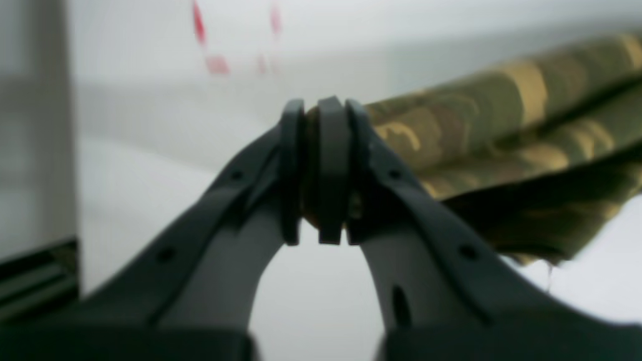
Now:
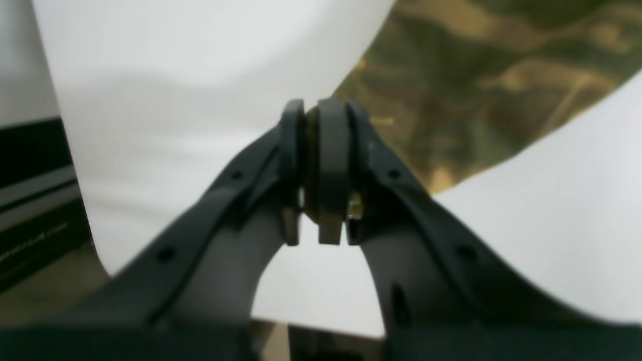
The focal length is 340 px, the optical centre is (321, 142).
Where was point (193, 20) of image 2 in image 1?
hidden
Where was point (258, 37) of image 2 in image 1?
hidden
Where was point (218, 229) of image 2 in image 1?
on the gripper
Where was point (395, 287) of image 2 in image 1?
on the gripper
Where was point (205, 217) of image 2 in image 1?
on the gripper
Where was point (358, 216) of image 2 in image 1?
on the gripper
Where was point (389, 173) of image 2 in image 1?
on the gripper
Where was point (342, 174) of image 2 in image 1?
on the gripper
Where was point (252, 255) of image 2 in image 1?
on the gripper
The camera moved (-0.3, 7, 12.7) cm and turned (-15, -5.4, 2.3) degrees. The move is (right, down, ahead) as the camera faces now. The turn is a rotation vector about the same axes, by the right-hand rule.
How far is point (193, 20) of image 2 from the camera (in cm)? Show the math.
In image 1: hidden, so can't triangulate
Depth by eye ~ 23.1 cm
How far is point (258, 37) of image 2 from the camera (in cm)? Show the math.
In image 1: hidden, so can't triangulate
Depth by eye ~ 21.9 cm
